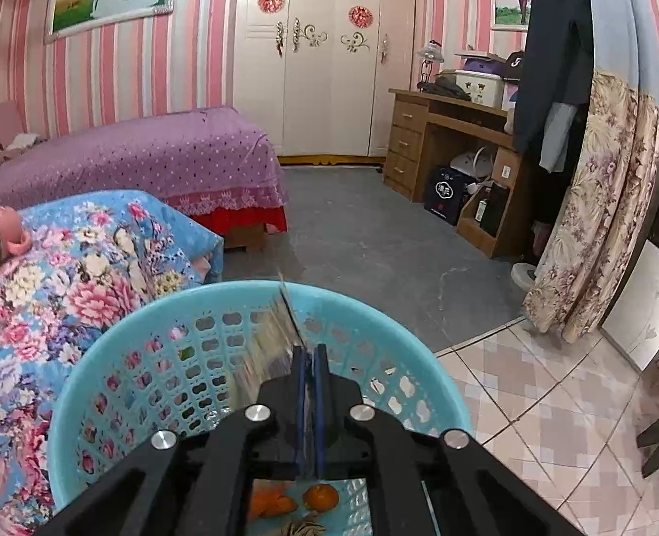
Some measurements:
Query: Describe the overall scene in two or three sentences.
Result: A gripper reaches into a perforated plastic basket in a bedroom, with a few orange items visible at the bottom. Behind it are a bed with a purple cover, a pale wardrobe and a cluttered wooden desk. A floral cloth lies to the left, and a floral curtain hangs to the right.
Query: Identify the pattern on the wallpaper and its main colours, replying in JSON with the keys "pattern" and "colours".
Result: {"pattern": "vertical stripes", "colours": ["pink", "white"]}
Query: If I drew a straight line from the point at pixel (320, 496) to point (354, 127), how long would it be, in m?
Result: 2.61
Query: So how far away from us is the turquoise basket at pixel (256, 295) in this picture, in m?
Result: 0.24
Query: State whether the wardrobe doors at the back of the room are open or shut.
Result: Shut
